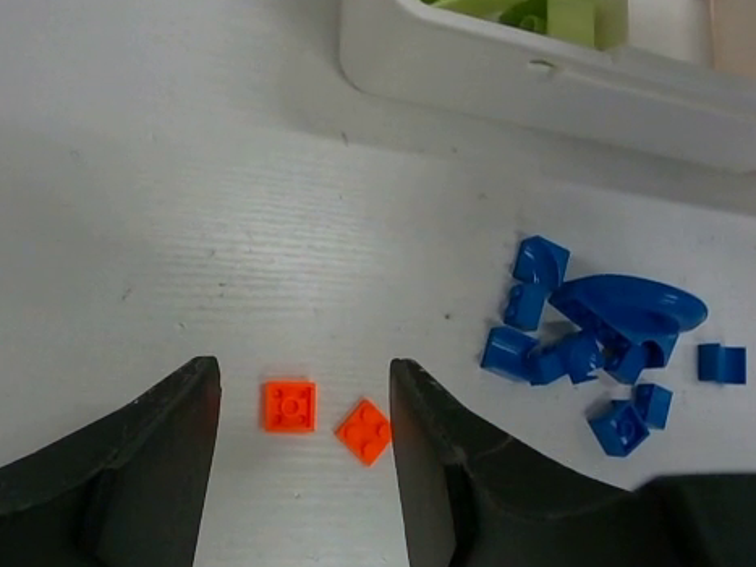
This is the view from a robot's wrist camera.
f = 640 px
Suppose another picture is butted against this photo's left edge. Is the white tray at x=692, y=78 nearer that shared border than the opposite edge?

no

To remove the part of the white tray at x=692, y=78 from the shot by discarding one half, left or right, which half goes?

right

